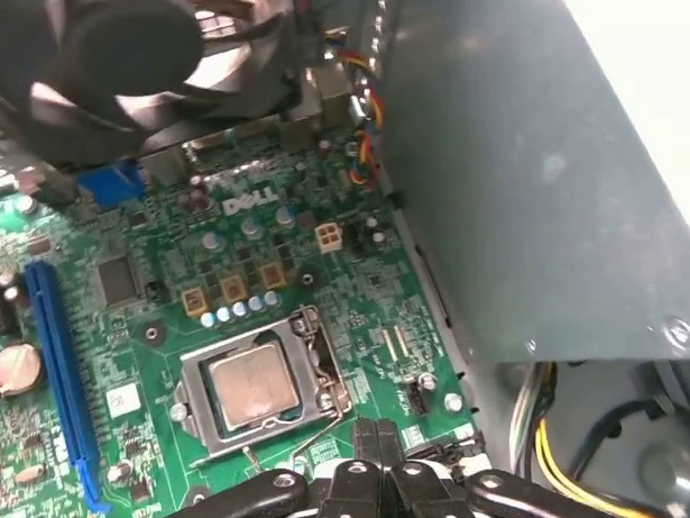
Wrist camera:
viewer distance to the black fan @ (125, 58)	12.3 centimetres
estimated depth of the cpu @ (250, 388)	19.1 centimetres
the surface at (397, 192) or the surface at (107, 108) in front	The surface at (107, 108)
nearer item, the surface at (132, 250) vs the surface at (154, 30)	The surface at (154, 30)
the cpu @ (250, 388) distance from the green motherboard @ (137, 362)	5.4 centimetres
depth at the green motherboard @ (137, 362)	19.8 centimetres
